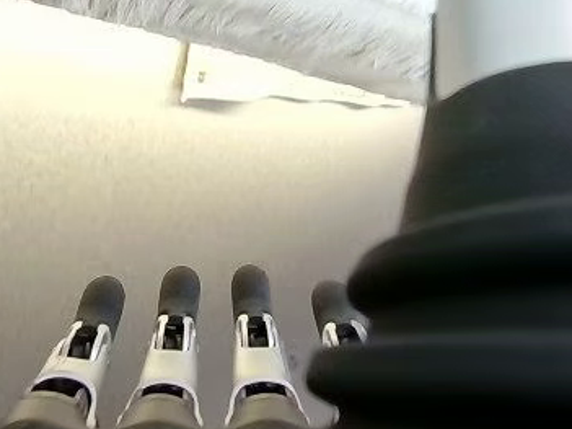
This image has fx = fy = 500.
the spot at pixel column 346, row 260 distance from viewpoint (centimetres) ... 106.8
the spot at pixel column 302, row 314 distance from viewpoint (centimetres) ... 105.3
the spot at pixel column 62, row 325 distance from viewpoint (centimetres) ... 66.9
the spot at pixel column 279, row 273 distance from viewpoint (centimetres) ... 93.9
